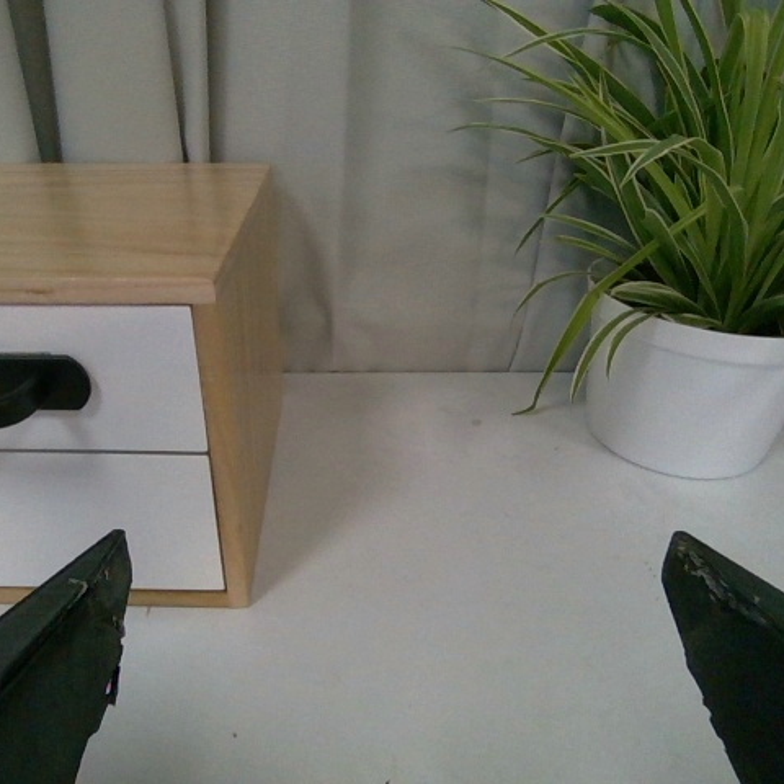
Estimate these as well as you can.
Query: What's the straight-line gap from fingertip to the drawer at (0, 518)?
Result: approximately 32.3 cm
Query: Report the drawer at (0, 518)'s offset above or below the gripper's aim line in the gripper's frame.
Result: 16.6 cm down
